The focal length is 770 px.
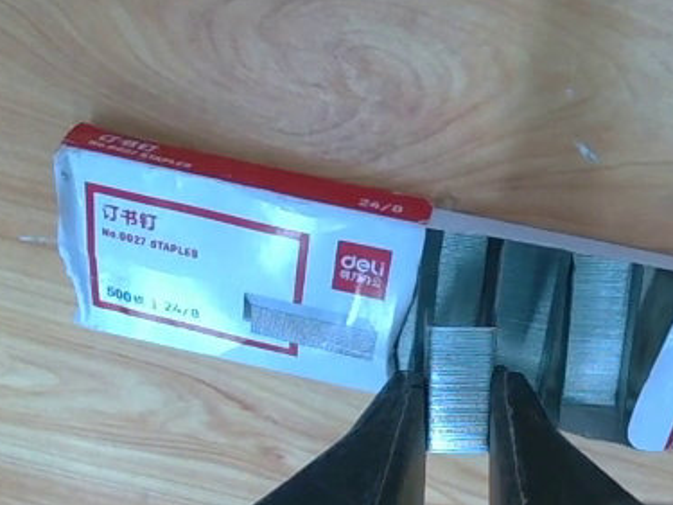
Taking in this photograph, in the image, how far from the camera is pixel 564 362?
14.4 cm

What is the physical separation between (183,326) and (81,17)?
0.059 metres

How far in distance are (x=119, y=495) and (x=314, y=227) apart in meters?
0.103

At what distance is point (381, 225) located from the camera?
5.40 inches

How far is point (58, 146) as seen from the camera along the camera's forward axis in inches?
5.83

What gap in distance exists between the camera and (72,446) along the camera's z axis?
0.198m

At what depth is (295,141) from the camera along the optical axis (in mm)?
147

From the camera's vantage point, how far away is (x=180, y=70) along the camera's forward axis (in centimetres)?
14.7

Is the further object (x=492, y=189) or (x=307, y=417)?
(x=307, y=417)

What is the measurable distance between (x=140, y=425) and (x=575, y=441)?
4.00 inches

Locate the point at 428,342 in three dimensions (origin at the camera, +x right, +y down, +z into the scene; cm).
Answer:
(1.8, 1.7, 14.3)

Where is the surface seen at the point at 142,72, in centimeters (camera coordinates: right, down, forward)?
(-3.4, -3.2, 14.9)

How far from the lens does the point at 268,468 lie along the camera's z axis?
185 millimetres

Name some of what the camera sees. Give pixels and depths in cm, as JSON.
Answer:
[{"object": "red-and-white box", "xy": [241, 261], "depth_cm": 14.7}]

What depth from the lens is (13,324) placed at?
0.184 m

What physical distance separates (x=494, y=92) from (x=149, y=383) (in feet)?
0.337

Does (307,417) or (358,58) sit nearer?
(358,58)

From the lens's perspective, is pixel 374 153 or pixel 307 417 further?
pixel 307 417
